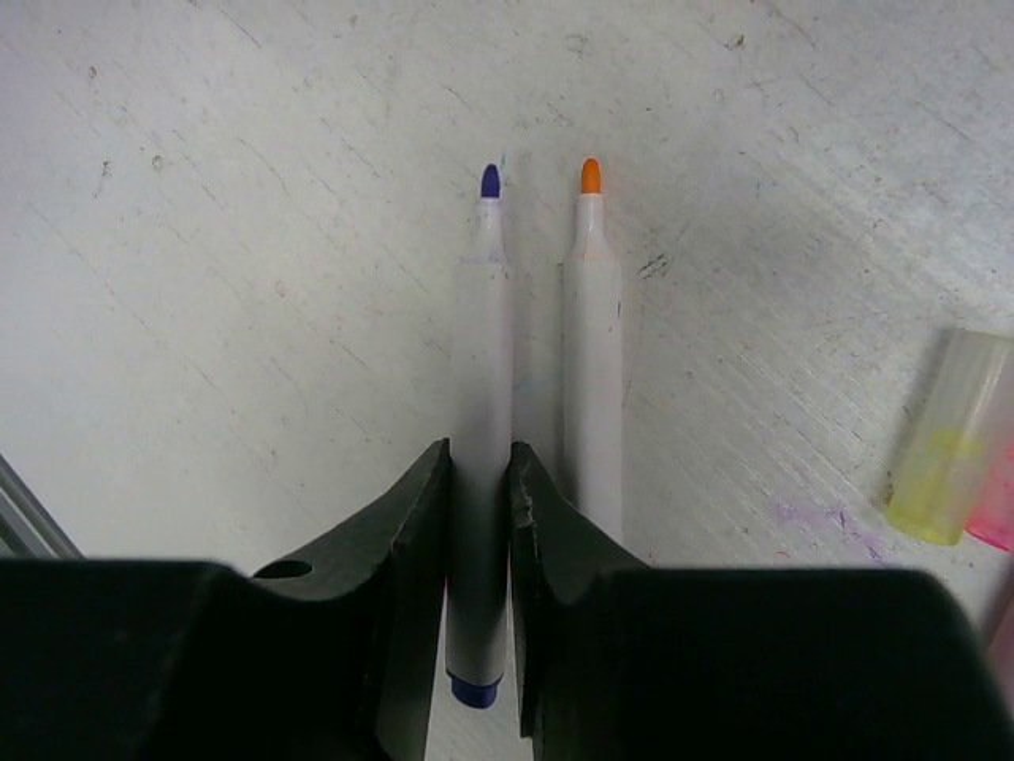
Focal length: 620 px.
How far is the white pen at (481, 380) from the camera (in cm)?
13.4
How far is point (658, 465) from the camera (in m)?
0.14
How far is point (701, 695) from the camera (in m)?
0.03
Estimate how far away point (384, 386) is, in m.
0.16
